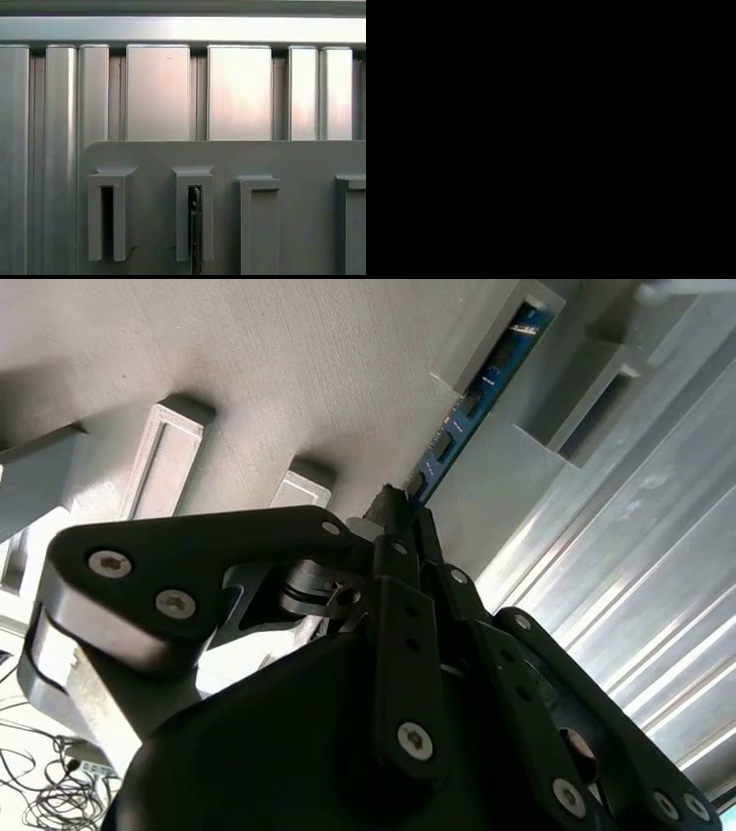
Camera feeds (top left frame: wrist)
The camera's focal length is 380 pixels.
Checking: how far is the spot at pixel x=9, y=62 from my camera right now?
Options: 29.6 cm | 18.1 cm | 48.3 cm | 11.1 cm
18.1 cm
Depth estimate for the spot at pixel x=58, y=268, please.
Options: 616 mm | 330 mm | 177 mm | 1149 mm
177 mm
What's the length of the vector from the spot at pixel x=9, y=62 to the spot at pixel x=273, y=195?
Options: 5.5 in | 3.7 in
5.5 in
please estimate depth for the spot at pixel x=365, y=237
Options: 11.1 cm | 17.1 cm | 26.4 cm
17.1 cm
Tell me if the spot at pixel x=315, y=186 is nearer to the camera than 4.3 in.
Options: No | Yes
No
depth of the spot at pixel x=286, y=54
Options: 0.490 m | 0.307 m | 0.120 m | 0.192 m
0.192 m
